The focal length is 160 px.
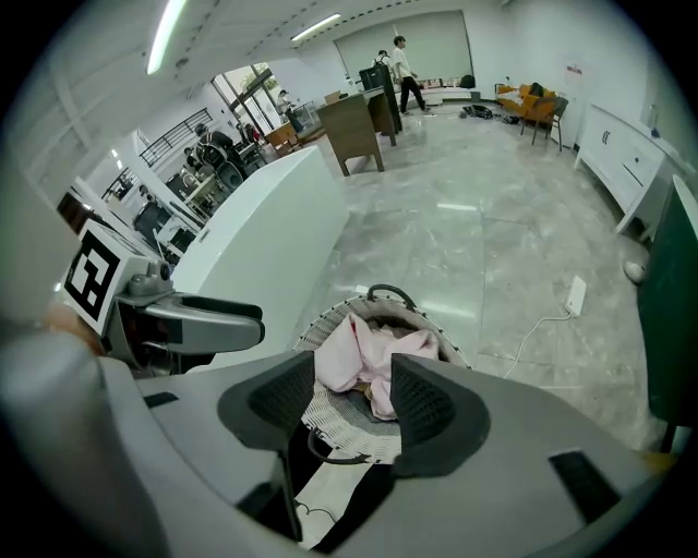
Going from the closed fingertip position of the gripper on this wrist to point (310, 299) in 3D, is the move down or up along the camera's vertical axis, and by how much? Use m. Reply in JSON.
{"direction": "down", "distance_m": 0.109}

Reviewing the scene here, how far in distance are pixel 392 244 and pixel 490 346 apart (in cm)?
72.7

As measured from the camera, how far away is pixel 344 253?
1070 millimetres

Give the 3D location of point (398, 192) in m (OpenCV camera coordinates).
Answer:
(0.389, -0.644, 1.226)

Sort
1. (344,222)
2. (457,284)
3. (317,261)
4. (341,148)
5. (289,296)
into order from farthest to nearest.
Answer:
(341,148), (344,222), (317,261), (289,296), (457,284)

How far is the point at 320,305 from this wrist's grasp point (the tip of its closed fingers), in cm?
84.5

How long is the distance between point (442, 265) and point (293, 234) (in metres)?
0.784

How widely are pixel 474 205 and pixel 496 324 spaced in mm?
786

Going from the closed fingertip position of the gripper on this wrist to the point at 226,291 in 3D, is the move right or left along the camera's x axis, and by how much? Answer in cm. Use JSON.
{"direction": "left", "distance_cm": 46.9}

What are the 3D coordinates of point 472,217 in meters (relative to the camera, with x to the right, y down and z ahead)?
(0.770, -0.346, 0.873)

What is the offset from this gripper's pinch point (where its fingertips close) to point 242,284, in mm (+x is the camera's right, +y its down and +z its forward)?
(-434, -1, 501)

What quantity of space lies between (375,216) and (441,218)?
450 millimetres

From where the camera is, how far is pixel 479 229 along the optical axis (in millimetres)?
817

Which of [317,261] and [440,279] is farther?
[317,261]

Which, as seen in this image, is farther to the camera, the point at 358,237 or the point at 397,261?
the point at 358,237

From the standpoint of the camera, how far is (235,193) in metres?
1.040

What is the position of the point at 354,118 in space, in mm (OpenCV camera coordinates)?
(40, -1315, 1105)

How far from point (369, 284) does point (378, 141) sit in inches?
92.74

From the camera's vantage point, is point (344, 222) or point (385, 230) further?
point (344, 222)

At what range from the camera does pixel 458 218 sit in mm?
906

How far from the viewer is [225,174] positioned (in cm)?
236.8

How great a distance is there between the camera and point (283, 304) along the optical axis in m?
0.813

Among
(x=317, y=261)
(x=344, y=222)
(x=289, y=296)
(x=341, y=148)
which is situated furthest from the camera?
(x=341, y=148)

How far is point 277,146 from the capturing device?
131.30 inches

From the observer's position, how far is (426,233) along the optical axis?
0.927m

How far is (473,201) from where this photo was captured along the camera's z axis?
3.065 feet

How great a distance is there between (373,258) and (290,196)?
1.856 ft
